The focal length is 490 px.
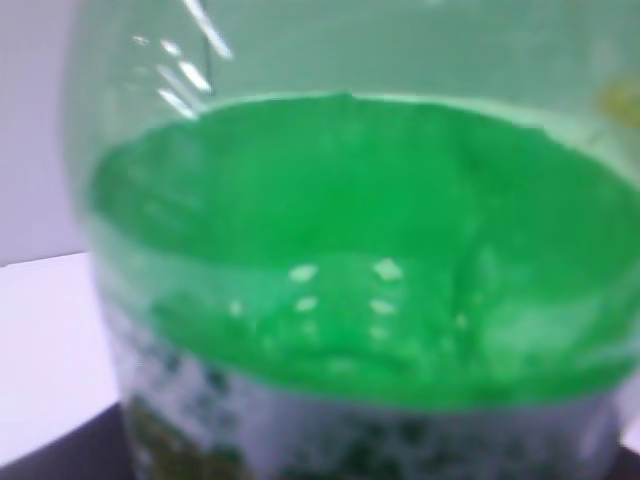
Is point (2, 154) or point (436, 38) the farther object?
point (436, 38)

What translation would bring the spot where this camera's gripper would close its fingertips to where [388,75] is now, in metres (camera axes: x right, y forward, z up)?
(0.041, 0.201, 0.131)

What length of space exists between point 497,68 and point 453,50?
0.035 metres

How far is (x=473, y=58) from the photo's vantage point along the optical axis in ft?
1.071

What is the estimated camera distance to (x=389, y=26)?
306 millimetres

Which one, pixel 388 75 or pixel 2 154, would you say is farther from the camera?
pixel 388 75

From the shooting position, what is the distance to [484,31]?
0.319 metres

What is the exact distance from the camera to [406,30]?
0.309 m

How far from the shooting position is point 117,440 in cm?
6.9

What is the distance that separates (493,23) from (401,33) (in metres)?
0.062

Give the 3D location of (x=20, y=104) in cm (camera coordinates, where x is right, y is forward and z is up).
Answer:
(-14.5, 23.8, 5.8)

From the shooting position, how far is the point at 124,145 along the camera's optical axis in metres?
0.272

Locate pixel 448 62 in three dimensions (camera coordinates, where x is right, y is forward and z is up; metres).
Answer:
(0.083, 0.324, 0.108)

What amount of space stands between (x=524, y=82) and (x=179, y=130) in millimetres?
231

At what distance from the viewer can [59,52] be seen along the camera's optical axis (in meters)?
0.236

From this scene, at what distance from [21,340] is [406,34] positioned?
0.264 metres

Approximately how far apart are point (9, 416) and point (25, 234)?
11.9 centimetres

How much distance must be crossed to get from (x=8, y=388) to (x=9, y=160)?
12.3 cm

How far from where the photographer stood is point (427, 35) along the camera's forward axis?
0.313 meters

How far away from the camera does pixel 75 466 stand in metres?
0.062

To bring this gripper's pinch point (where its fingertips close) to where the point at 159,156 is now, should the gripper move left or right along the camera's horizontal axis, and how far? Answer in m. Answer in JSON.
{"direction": "left", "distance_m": 0.093}

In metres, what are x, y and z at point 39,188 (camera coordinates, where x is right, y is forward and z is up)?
(-0.147, 0.258, 0.020)

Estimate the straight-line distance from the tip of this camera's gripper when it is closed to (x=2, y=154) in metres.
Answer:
0.212
